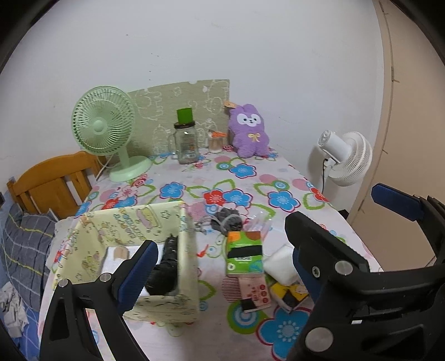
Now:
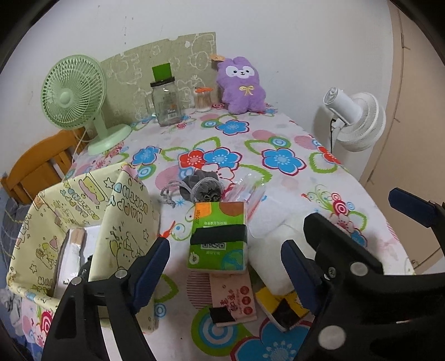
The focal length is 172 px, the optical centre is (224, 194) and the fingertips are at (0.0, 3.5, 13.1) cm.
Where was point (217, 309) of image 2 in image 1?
[245, 300]
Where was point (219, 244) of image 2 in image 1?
[246, 257]
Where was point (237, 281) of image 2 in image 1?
[257, 281]
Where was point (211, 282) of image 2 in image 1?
[240, 283]
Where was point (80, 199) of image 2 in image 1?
[133, 224]
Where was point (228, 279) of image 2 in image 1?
[251, 280]
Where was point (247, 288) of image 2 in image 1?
[264, 286]
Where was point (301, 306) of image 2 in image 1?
[300, 293]
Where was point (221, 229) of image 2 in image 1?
[247, 248]
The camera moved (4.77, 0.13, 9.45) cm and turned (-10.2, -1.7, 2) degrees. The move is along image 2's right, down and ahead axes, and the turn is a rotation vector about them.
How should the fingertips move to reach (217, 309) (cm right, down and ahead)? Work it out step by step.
In image 1: (245, 300)
Lens distortion: large, but it mostly cancels out here
Without the rotation = (245, 300) rotated by (10.2, 1.7, -2) degrees = (251, 261)
Disparity in y = 261 − 309 = -48 px
Pixels from centre = 261 − 194 = 67 px
Depth = (focal length × move down − pixels from centre × move ahead) / disparity = (172 × 0.13 − 67 × 9.45) / (-48) = (22.36 − 633.15) / (-48) = -610.79 / (-48) = 12.7 cm
Right of the camera ≈ -0.6 cm
Down from the camera ≈ 10.2 cm
Offset = (right, down, depth) − fingertips = (-0.6, 10.2, 12.7) − (0.0, 3.5, 13.1) = (-0.6, 6.7, -0.4) cm
Between the fingers? no
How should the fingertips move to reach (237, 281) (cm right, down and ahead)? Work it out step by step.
In image 1: (257, 281)
Lens distortion: too large to triangulate
Depth ≈ 15.1 cm
Right of the camera ≈ 1.3 cm
Down from the camera ≈ 8.5 cm
Offset = (right, down, depth) − fingertips = (1.3, 8.5, 15.1) − (0.0, 3.5, 13.1) = (1.3, 5.0, 2.0) cm
Between the fingers? no
